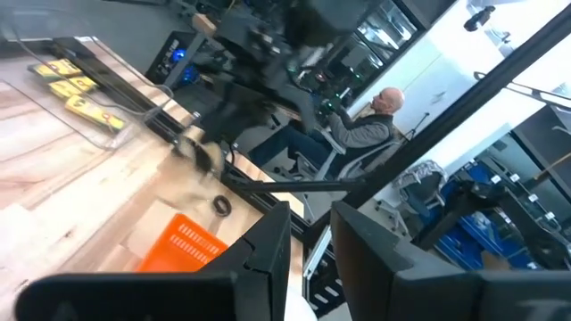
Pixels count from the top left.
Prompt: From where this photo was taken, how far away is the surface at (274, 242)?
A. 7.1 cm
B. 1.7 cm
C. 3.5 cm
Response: A

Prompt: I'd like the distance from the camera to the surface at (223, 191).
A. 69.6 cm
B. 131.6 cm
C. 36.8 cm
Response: A

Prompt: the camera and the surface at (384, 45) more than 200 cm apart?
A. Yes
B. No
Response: A

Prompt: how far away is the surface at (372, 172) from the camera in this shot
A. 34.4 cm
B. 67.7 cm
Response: B

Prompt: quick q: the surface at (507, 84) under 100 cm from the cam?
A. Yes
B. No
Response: A

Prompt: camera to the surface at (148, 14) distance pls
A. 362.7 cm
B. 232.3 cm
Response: A

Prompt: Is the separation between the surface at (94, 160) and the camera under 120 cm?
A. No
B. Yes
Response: B

